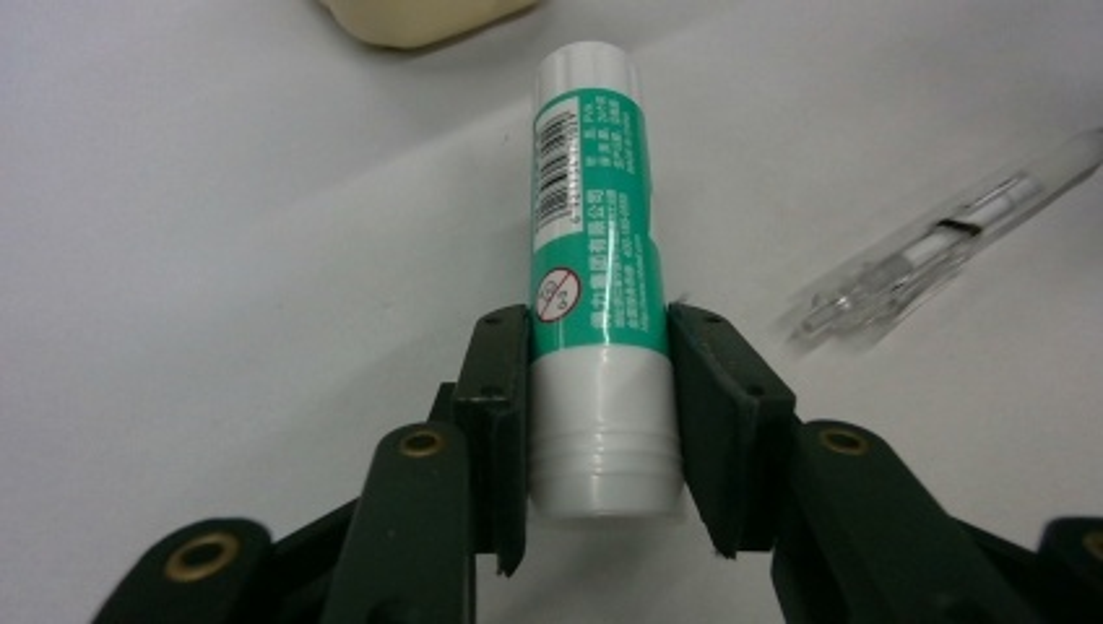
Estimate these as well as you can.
What gripper opening do I need for the green-and-white glue stick near [597, 261] in cm? No need to be exact.
=> Approx. 2 cm
